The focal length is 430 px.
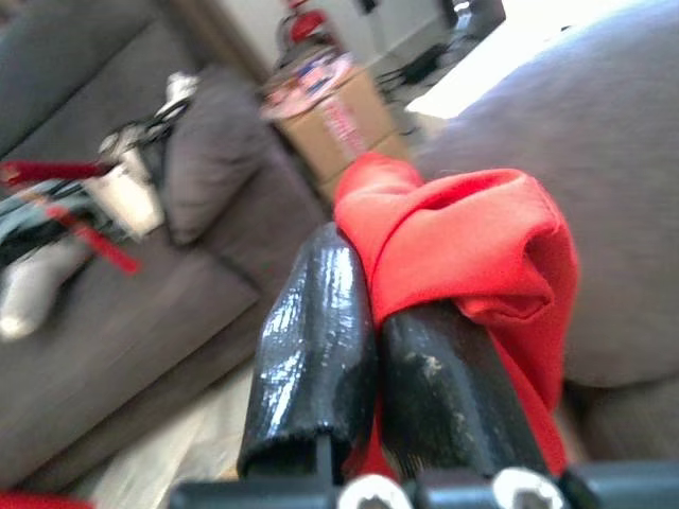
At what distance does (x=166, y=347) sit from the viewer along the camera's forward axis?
0.893 metres

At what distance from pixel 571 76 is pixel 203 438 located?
1.069 meters

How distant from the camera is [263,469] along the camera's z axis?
0.063 meters

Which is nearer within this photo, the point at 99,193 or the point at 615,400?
the point at 615,400

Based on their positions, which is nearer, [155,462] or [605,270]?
[605,270]

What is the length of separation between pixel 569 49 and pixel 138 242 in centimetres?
86.9

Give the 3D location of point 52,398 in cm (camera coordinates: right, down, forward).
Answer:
(-59.0, 30.8, 88.0)

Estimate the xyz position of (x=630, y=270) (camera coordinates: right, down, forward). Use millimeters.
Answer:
(185, 14, 270)

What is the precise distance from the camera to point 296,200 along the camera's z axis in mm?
851

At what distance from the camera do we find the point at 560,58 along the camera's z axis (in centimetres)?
34.3

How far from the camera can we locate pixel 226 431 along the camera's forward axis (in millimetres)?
1029

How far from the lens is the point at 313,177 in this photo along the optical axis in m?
1.029

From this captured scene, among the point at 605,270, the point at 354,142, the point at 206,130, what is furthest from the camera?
the point at 354,142

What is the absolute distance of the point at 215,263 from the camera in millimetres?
857

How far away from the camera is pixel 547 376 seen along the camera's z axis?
8.3 cm

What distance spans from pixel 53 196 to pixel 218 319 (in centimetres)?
48.0

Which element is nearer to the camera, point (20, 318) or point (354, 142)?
point (20, 318)

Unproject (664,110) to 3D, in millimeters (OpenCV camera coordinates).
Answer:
(215, -91, 282)

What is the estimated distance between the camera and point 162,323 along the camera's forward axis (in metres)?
0.859

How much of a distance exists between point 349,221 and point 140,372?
0.975m

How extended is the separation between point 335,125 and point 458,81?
28.6cm

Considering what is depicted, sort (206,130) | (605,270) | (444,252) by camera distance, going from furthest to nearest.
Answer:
(206,130) → (605,270) → (444,252)

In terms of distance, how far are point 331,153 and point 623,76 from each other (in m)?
0.748
